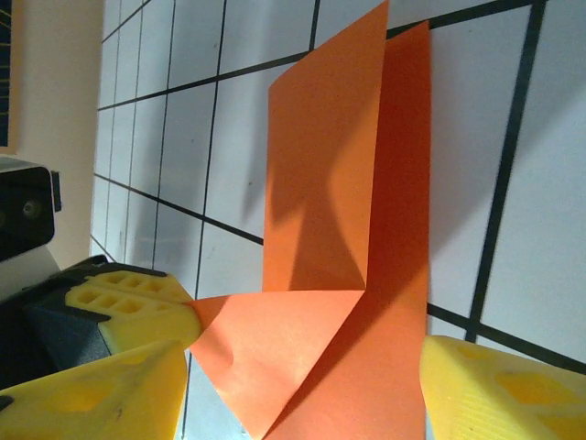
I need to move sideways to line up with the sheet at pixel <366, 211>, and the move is 2.4 cm to the right.
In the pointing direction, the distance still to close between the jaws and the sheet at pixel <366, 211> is 5.0 cm.
